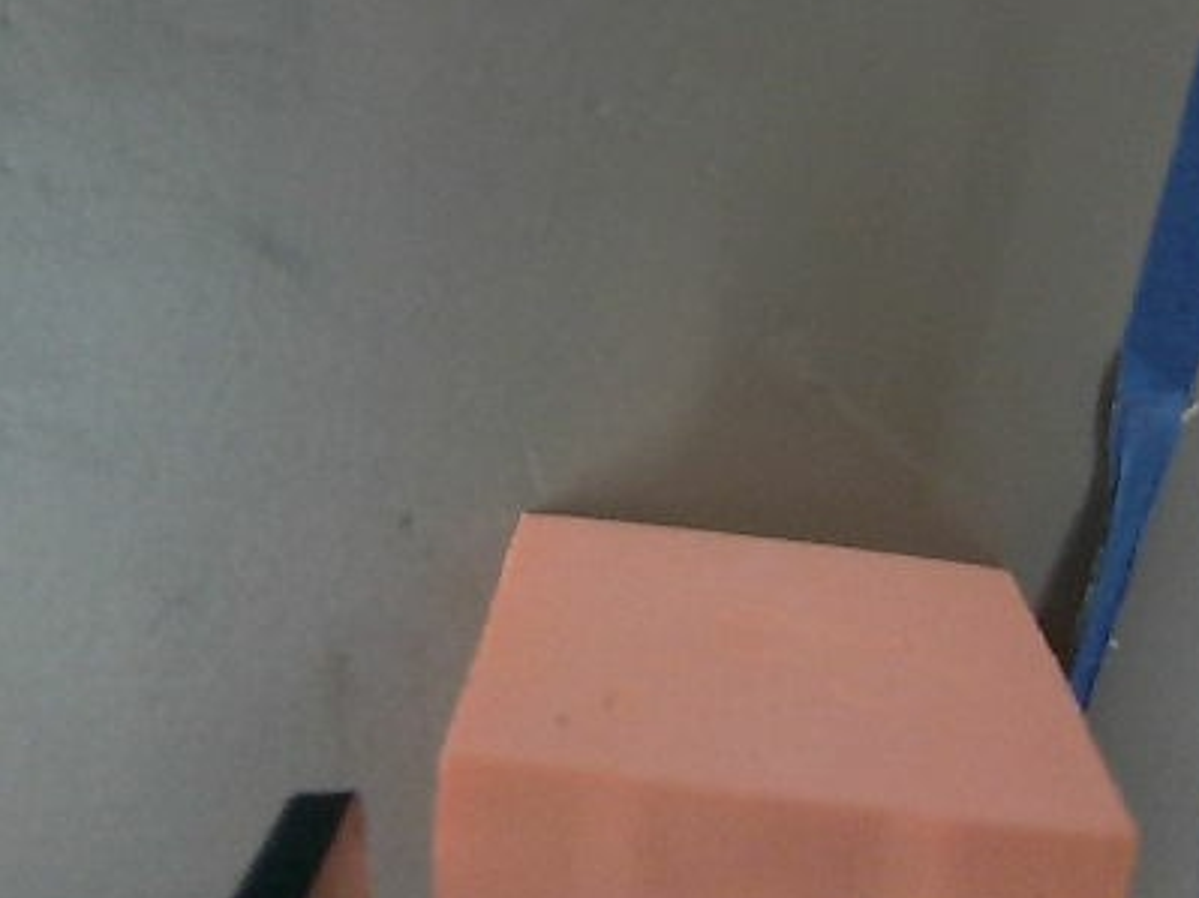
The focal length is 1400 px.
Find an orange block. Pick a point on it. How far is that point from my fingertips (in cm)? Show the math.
Where the fingertips would meet: pixel (777, 820), depth: about 16.0 cm
Orange block: pixel (770, 785), depth: about 12.1 cm
Forward = object depth - fingertip depth = 12.1 - 16.0 = -3.9 cm
Right of the fingertips: about -0.4 cm
Down from the fingertips: about -1.7 cm
Straight-line distance = sqrt(forward^2 + right^2 + down^2) = sqrt((-3.9)^2 + (-0.4)^2 + (-1.7)^2) = 4.3 cm
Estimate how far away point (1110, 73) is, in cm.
16.1
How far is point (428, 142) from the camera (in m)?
0.166
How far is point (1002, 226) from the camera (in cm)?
16.6
